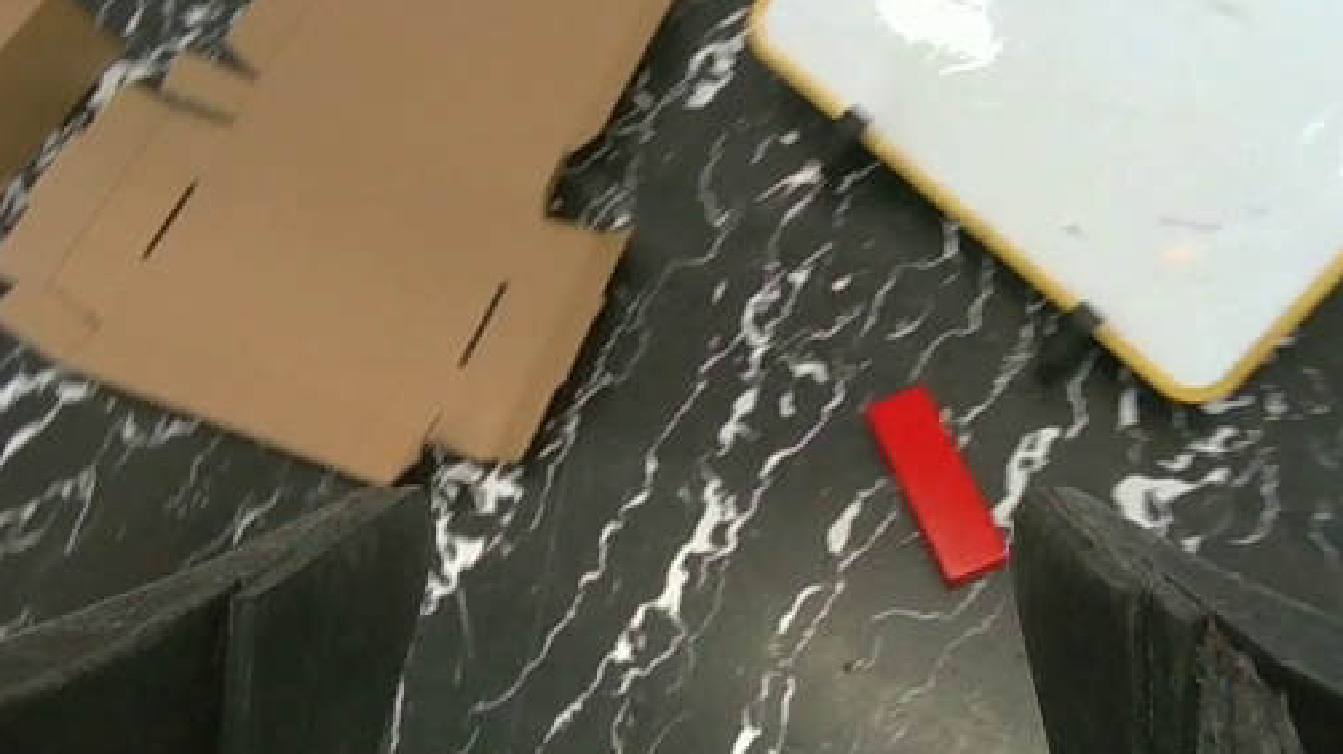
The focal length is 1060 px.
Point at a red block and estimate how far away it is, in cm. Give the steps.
Pixel: (948, 506)
Opposite edges: (893, 396), (980, 571)
Span in pixels = sqrt((980 - 893)^2 + (571 - 396)^2) = 195 px
Physical span ≈ 8.6 cm
Depth = focal length * physical span / span in pixels = 1060 * 8.6 / 195 = 46.7 cm
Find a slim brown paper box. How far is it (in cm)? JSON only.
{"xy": [300, 247], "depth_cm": 54.9}
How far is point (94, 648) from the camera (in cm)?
8.9
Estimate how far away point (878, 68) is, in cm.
50.8
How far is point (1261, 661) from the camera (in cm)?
8.2
